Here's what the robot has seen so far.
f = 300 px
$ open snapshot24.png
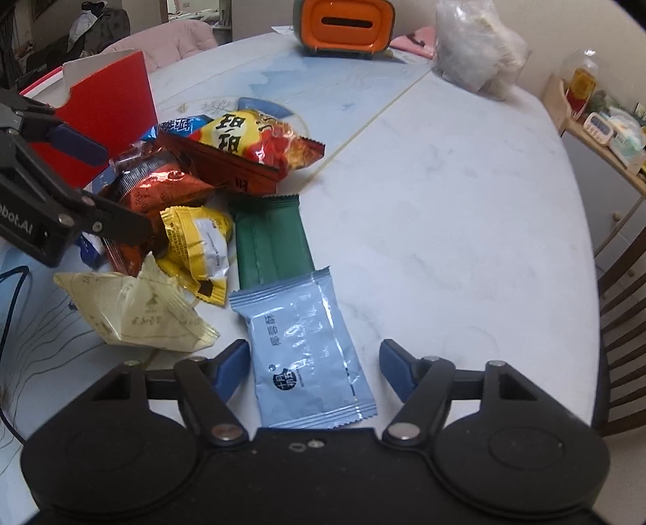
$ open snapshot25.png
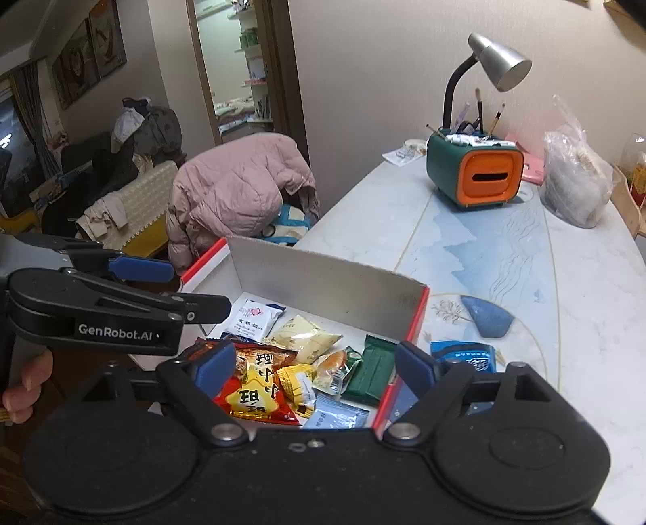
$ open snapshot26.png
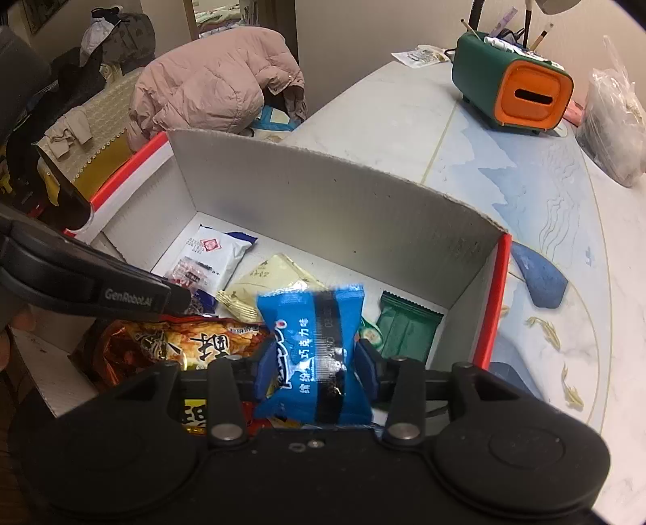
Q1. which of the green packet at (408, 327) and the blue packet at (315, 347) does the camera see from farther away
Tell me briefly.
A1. Probably the green packet.

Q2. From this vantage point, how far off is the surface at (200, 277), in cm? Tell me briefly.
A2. I'd say 24.1 centimetres.

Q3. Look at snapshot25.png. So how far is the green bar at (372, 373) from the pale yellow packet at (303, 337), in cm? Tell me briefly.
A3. My estimate is 9.0 centimetres.

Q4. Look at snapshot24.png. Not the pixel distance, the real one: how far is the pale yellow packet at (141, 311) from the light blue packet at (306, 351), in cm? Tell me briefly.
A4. Approximately 8.3 centimetres.

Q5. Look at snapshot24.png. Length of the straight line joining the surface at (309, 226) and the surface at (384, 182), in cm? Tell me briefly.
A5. Estimated: 9.0 centimetres.

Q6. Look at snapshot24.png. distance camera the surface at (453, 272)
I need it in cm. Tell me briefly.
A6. 20.5 centimetres from the camera.

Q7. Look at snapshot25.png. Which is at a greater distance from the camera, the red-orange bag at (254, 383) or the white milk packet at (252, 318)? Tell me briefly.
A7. The white milk packet is further.

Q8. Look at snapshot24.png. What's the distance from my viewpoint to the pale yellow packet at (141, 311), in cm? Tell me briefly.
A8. It's roughly 12.1 centimetres from the lens.

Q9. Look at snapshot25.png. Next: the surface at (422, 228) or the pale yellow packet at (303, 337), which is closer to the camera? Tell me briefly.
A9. The pale yellow packet at (303, 337), I think.

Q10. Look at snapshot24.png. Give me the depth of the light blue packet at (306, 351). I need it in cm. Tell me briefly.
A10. 14.8 centimetres, roughly.

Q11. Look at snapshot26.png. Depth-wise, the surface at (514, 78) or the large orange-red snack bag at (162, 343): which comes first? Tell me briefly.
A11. The large orange-red snack bag at (162, 343), by the look of it.

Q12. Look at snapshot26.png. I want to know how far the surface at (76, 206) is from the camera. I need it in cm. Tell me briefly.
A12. I'd estimate 16.3 centimetres.

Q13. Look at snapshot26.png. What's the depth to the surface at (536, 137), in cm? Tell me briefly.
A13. Close to 39.6 centimetres.

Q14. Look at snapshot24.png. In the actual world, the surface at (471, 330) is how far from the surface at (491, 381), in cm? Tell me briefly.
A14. approx 11.8 centimetres

